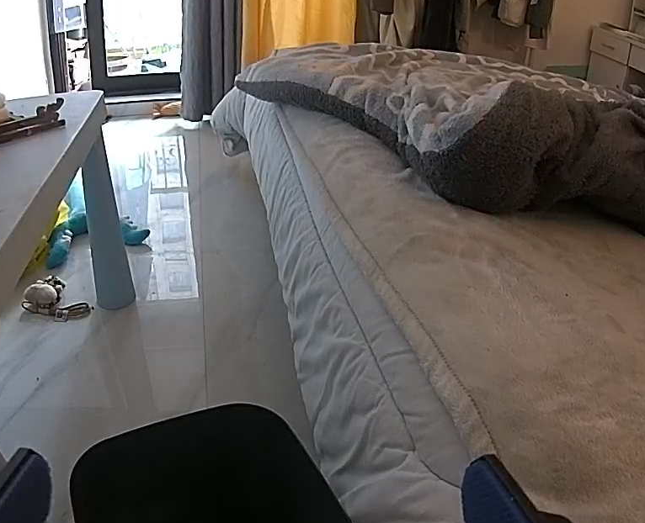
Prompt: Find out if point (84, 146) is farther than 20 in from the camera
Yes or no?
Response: yes

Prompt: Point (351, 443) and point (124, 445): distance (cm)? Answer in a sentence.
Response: The straight-line distance between point (351, 443) and point (124, 445) is 22.0 cm.

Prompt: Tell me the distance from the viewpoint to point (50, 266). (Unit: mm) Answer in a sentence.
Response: Looking through the camera, point (50, 266) is about 1145 mm away.

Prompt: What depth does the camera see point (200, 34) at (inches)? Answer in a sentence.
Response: From the viewpoint of this photo, point (200, 34) is 75.3 in away.

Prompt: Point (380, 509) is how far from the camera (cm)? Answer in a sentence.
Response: The camera sees point (380, 509) at a depth of 35.7 cm.

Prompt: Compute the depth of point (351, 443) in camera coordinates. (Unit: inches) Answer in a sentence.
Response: Point (351, 443) is at a depth of 17.2 in.

